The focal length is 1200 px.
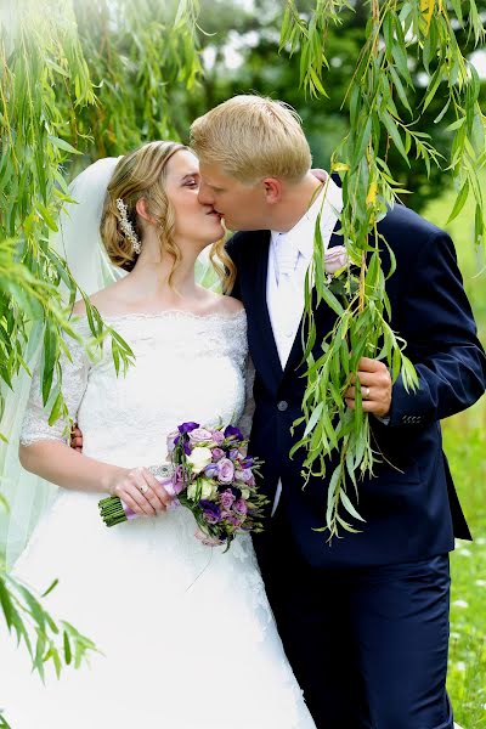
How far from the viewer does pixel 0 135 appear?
3004mm

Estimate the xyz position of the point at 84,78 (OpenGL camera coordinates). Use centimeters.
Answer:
(-43, 78, -328)

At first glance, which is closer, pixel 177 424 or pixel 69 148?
pixel 69 148

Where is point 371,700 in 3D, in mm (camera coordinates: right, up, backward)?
(346, -907, -3238)

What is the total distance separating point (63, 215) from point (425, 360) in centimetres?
133

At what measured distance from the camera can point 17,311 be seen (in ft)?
9.48

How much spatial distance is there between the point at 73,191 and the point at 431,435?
1.37 m

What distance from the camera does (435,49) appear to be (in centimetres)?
276

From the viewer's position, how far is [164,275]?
3604 millimetres

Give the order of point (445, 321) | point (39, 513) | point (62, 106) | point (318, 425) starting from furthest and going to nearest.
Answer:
point (62, 106) → point (39, 513) → point (445, 321) → point (318, 425)

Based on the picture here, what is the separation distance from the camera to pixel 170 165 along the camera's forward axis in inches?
141

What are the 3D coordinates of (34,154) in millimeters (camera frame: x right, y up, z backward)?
(-501, 504, -2885)

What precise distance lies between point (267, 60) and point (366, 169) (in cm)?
826

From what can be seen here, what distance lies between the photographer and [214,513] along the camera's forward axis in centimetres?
306

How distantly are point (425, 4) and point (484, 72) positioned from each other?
279cm

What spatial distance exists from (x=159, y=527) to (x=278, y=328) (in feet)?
2.16

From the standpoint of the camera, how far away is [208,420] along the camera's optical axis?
343cm

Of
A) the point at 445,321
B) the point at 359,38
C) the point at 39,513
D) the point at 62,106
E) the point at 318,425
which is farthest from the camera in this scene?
the point at 359,38

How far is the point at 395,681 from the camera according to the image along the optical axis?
3166 millimetres

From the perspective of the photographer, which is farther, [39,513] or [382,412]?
[39,513]

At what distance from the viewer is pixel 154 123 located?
535 centimetres

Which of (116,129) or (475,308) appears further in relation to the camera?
(475,308)

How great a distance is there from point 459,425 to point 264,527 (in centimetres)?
639
